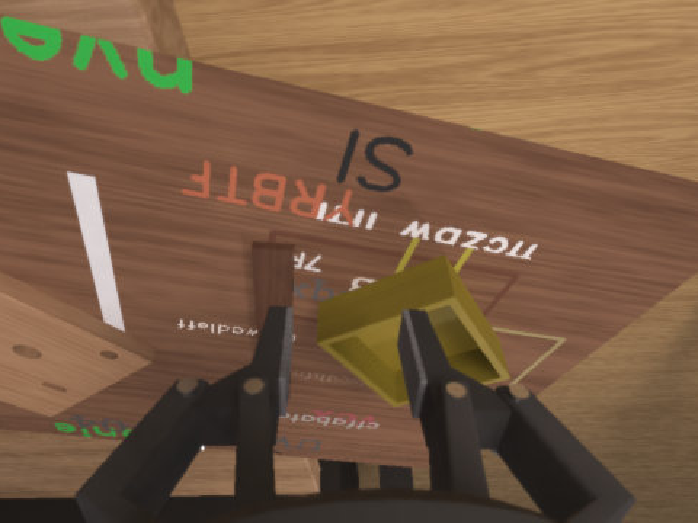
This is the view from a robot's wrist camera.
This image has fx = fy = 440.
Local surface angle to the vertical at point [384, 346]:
90°
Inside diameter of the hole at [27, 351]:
0.6 inches
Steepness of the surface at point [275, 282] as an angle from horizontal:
0°
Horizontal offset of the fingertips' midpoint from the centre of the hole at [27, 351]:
7.9 inches
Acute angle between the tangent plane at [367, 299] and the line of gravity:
0°
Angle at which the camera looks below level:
43°
